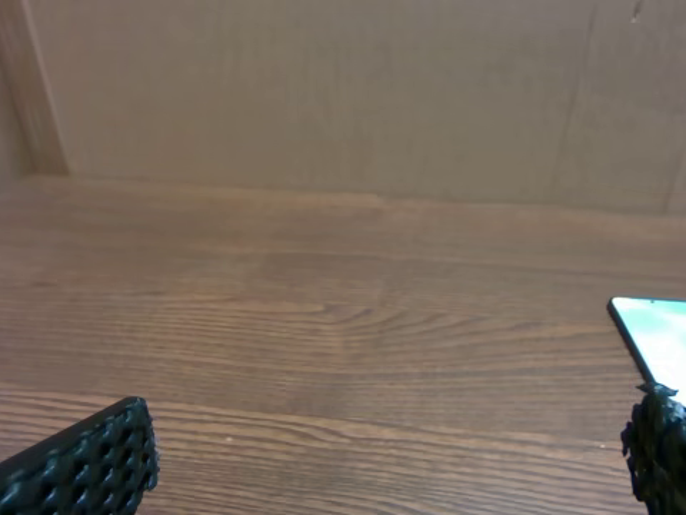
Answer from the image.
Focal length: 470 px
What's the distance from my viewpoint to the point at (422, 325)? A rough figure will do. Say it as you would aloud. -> thirty-eight centimetres
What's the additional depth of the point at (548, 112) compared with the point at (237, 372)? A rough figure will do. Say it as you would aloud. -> twenty centimetres
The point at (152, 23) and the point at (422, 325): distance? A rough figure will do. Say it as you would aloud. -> forty-eight centimetres
